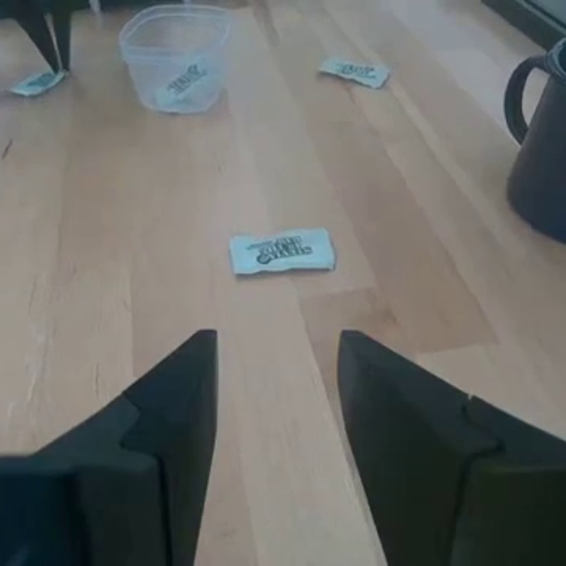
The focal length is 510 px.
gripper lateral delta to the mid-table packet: right by 20 millimeters
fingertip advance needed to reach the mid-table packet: 203 millimeters
